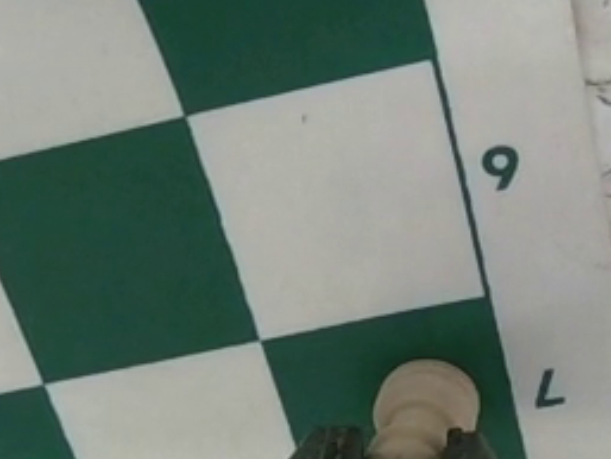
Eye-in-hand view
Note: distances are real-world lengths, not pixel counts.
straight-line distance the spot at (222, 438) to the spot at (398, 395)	3 cm
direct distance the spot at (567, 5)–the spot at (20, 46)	8 cm
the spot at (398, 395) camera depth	16 cm
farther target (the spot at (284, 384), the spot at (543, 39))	The spot at (284, 384)
